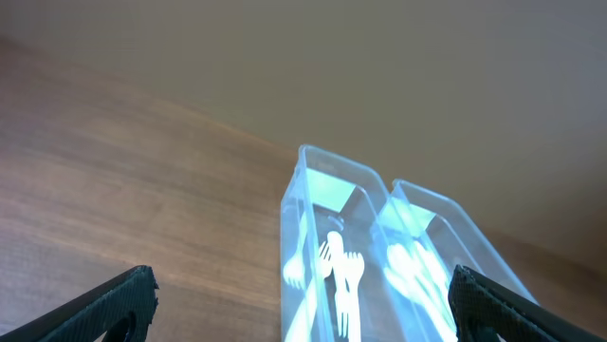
Tell me the distance from the camera to the fork container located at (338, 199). Measure in millimeters. No need to be exact. -> 496 mm.
am i left of the fork container
Yes or no? -> Yes.
